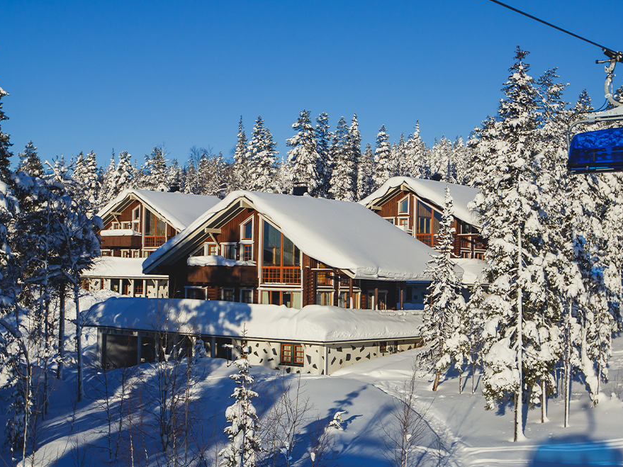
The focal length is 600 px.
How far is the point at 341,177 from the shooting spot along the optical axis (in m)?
67.1

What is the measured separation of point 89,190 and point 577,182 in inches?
2455

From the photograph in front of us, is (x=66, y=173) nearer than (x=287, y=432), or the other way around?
(x=287, y=432)

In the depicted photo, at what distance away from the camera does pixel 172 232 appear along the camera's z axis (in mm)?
51797

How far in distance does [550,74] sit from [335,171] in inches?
1049

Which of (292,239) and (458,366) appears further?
(292,239)

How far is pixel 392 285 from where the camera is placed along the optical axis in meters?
36.1

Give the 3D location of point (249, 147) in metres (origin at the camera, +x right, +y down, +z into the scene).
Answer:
(-7.36, -10.28, 71.58)

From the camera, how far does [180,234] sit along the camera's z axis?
35.1 m

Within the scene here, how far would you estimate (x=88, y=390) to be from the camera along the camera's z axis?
30.3 m

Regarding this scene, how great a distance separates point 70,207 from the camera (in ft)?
91.8

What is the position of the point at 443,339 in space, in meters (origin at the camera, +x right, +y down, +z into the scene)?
(5.57, 4.49, 24.93)

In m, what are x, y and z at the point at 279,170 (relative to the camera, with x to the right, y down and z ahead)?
(-4.18, -8.36, 79.52)

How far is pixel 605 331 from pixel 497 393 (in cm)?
719

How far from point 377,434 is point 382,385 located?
5203 mm

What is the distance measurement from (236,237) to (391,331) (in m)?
10.8

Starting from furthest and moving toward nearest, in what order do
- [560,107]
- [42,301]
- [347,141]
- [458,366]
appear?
[347,141], [560,107], [42,301], [458,366]

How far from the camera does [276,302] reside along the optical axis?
33769 mm

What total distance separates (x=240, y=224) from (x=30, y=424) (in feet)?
50.2

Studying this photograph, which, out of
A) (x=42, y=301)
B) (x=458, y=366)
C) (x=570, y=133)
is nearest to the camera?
(x=570, y=133)

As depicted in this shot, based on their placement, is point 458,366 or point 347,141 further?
point 347,141

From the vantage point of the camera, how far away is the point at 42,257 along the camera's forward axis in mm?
27901

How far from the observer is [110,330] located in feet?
113
